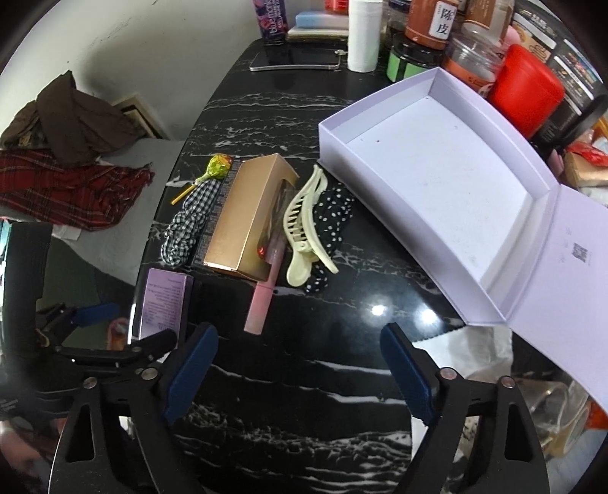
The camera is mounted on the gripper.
Of the point at (x=146, y=135) and the pink tube, which sits deeper in the scene?
point at (x=146, y=135)

Am I right that the lollipop is closer to the camera than the point at (x=398, y=434), or not?
No.

Give the pixel coordinates of a gold box.
(x=247, y=216)

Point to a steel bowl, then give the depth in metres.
No steel bowl in this image.

